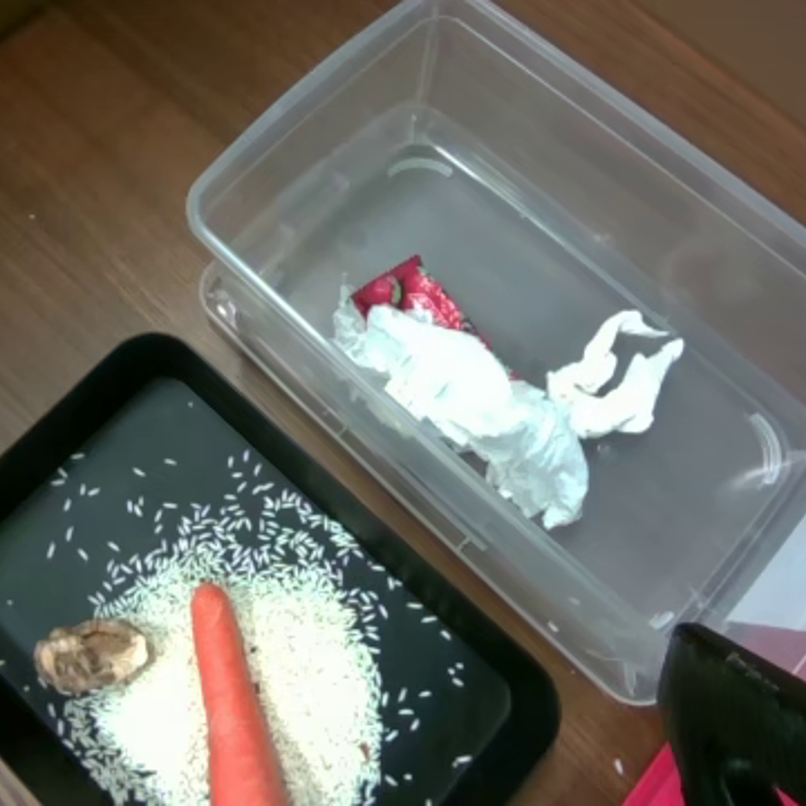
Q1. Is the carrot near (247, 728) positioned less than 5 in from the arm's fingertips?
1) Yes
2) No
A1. 2

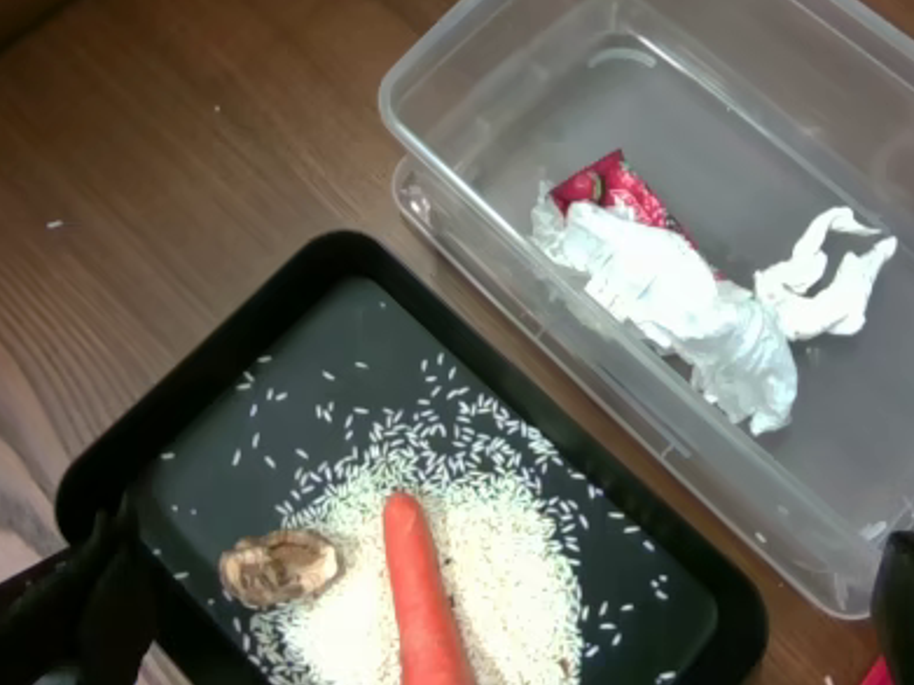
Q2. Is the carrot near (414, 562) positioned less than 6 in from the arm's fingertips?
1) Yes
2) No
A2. 2

